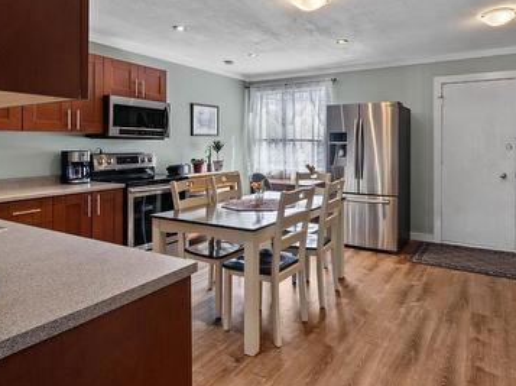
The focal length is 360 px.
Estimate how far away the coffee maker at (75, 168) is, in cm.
345.1
